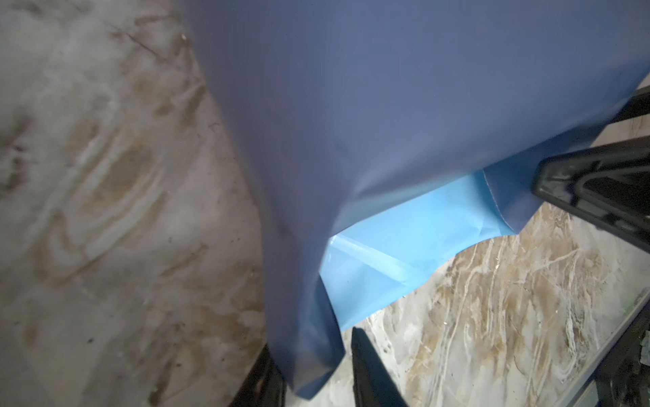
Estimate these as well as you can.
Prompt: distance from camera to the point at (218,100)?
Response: 95 mm

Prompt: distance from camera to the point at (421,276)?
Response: 137 mm

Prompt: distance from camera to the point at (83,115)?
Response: 79 mm

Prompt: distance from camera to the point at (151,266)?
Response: 86 mm

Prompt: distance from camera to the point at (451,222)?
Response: 146 mm

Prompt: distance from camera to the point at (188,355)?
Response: 89 mm

